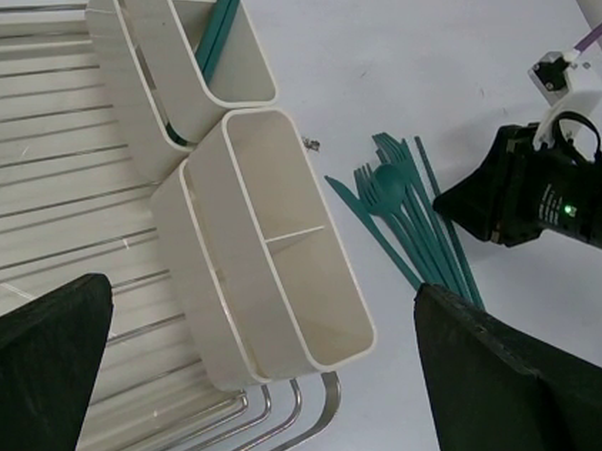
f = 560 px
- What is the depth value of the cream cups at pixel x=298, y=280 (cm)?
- ~30 centimeters
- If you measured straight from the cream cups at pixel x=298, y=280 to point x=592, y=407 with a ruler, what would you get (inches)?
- ~9 inches
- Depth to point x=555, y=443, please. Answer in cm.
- ~7 centimeters
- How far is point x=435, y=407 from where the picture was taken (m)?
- ~0.13 meters
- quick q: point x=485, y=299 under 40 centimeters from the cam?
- No
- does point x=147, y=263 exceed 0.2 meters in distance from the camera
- Yes
